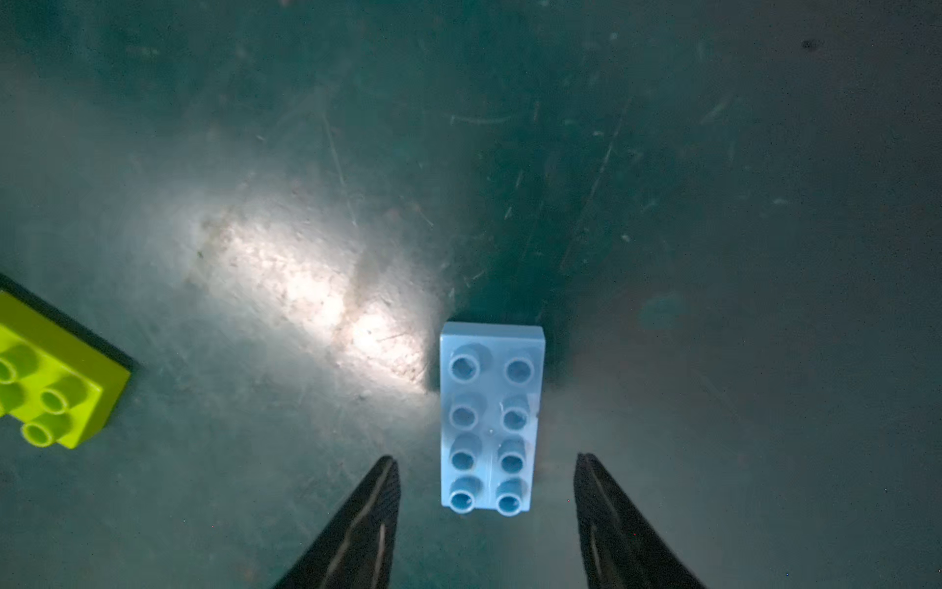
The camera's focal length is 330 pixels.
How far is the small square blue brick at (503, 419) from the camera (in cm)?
11.0
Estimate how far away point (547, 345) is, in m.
0.117
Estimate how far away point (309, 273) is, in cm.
11.1
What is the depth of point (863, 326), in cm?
11.2
